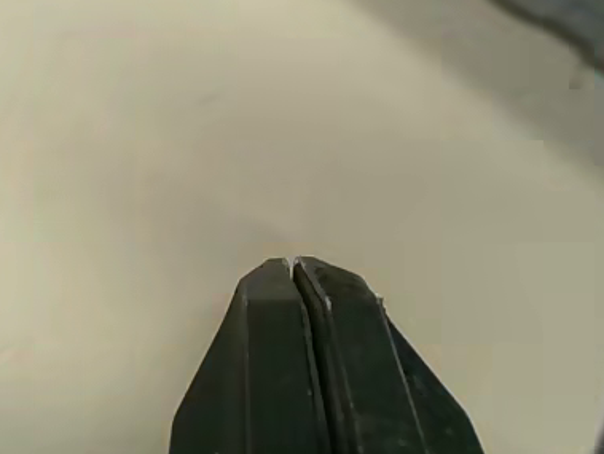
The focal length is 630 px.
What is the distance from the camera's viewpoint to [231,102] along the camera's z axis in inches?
4.78

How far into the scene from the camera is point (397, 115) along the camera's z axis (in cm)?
13.1

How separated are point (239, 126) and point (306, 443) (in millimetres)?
74

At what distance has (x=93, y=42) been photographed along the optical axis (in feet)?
0.382

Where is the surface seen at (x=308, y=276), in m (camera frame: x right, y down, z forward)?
(0.001, 0.006, 0.080)

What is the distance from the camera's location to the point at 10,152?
109 millimetres

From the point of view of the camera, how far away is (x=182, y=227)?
11.4 cm

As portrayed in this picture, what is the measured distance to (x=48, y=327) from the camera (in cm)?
10.4

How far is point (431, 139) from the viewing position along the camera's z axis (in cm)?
13.2

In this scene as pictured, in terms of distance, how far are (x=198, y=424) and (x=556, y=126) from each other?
0.111 metres

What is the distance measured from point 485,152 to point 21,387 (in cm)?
10.1

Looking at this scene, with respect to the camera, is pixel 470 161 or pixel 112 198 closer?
pixel 112 198

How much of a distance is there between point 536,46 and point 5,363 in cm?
12.6

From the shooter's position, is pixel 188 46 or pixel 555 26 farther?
pixel 555 26

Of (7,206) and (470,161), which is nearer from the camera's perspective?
(7,206)

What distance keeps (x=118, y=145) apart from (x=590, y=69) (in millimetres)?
106

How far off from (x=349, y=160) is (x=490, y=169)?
0.031 metres

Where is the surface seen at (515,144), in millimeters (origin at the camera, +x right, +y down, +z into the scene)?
(45, -18, 137)

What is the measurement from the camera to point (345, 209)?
12.4 cm

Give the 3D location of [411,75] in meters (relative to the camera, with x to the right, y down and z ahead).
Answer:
(0.023, -0.032, 0.133)

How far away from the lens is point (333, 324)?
0.071 meters
